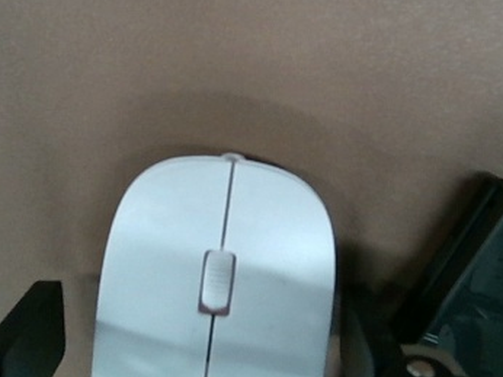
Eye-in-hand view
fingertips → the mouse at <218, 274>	4.6 centimeters.
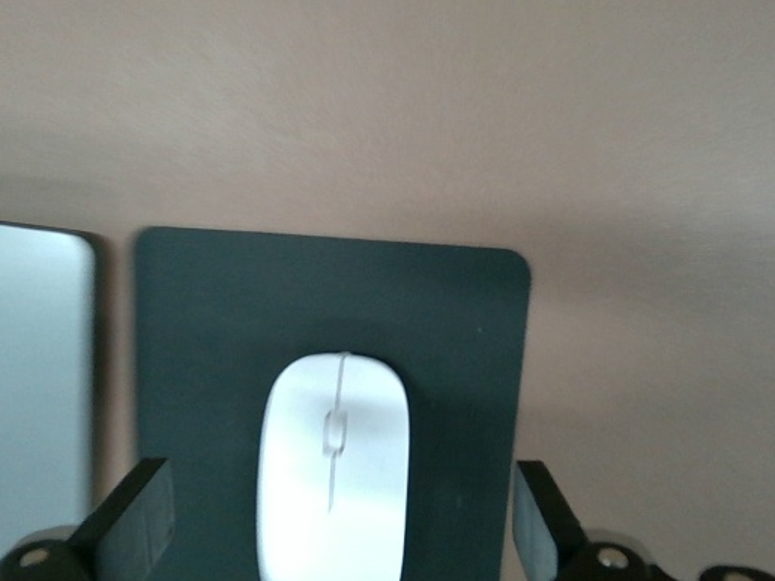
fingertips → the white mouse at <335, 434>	5.4 centimeters.
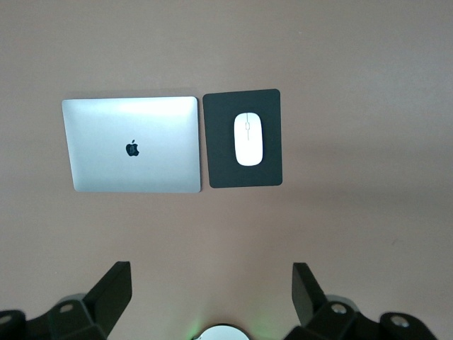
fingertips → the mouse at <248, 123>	44.4 centimeters.
